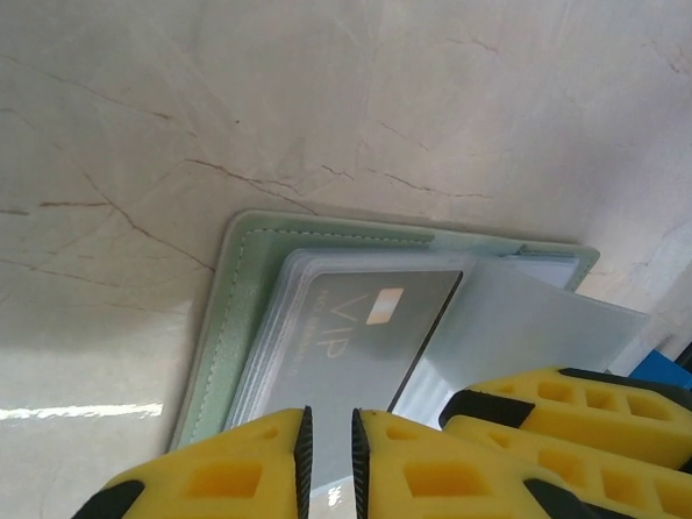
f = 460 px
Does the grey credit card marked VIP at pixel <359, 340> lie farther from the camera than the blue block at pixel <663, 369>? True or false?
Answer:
False.
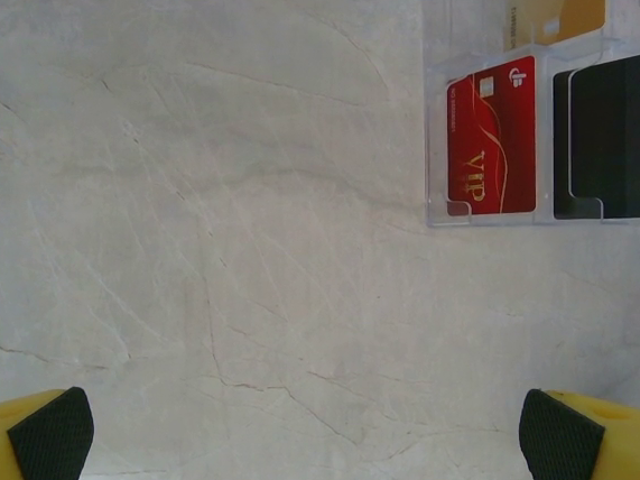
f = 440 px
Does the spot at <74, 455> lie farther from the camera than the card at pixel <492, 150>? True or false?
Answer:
False.
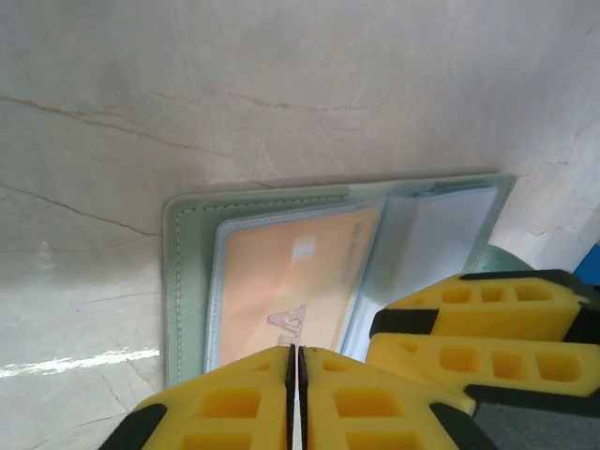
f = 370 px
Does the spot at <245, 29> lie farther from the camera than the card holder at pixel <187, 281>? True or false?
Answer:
False.
